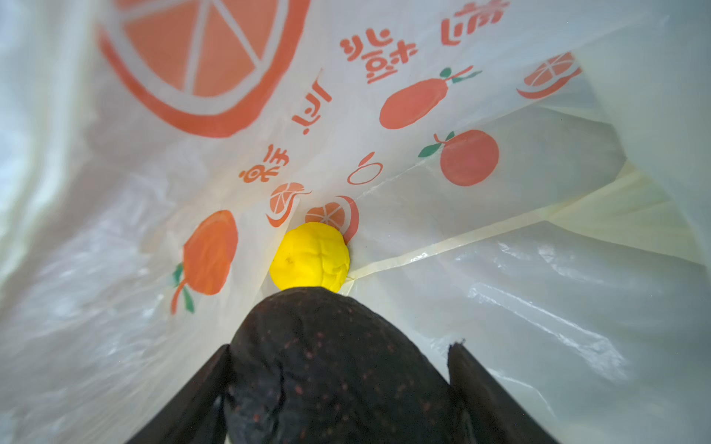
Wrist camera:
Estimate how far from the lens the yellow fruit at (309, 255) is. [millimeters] 211 millimetres.
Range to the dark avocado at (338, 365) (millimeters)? 67 millimetres.
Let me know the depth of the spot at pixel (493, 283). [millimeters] 188 millimetres.
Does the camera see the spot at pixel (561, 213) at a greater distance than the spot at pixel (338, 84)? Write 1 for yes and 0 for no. 1
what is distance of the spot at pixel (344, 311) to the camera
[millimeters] 79 millimetres.
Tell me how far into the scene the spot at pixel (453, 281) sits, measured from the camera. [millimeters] 202 millimetres.
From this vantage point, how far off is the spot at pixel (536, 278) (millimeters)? 176 millimetres.
